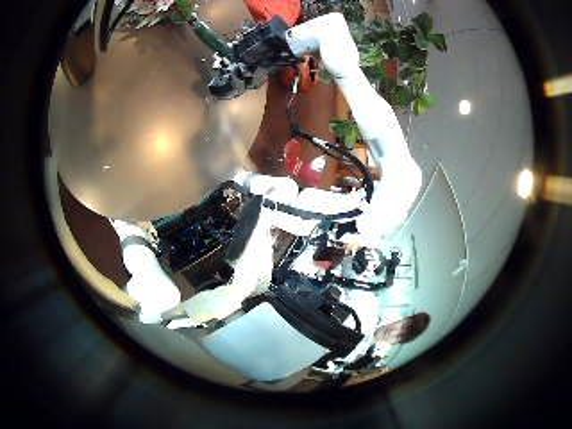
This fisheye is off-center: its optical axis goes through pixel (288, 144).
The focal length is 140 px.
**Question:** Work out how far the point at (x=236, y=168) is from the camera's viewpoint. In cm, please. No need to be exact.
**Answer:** 51 cm

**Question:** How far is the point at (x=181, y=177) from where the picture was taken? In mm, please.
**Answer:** 320 mm

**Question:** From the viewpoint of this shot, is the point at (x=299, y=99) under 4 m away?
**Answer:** Yes

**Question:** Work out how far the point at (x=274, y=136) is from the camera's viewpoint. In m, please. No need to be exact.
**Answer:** 2.02 m

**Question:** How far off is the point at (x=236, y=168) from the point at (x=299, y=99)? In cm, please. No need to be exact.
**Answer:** 241 cm

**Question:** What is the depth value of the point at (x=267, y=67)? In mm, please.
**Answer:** 324 mm

